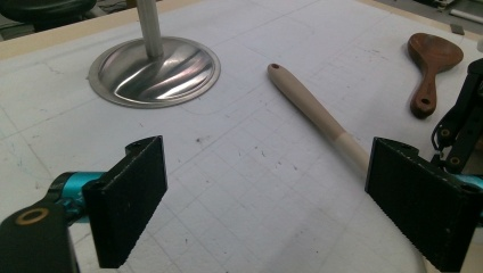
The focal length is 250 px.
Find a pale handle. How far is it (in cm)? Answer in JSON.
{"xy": [310, 108], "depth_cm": 25.1}
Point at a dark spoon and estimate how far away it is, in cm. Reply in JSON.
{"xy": [433, 63], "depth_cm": 32.8}
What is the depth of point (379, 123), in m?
0.26
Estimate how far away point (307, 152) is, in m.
0.22
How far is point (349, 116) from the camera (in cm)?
26.2
